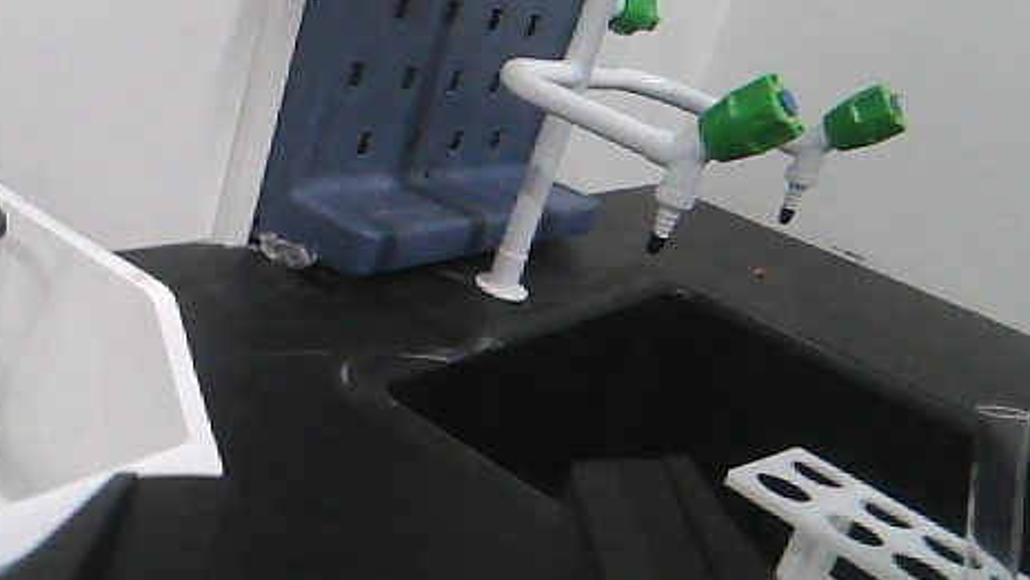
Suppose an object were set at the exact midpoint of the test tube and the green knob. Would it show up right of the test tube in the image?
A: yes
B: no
B
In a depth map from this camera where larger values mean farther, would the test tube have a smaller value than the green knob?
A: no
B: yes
B
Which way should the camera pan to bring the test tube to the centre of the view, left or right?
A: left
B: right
B
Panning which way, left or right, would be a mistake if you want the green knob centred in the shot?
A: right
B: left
B
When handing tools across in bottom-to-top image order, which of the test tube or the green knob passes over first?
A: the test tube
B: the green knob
A
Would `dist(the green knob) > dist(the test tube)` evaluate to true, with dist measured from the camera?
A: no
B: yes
B
